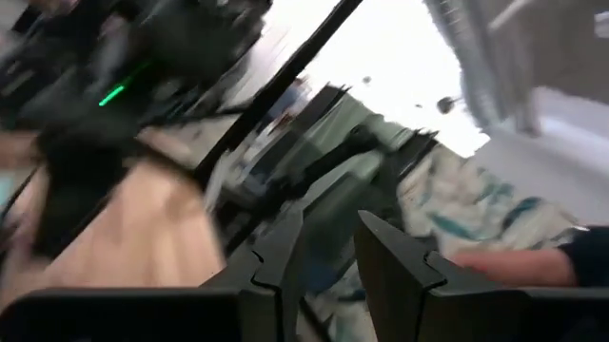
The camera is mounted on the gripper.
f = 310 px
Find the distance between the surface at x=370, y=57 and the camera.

approx. 13.0 ft

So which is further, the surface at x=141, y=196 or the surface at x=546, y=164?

the surface at x=546, y=164

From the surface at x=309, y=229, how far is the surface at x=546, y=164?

approx. 7.6 ft

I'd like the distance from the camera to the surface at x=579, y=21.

approx. 7.3 ft

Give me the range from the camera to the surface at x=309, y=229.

approx. 7.3 ft

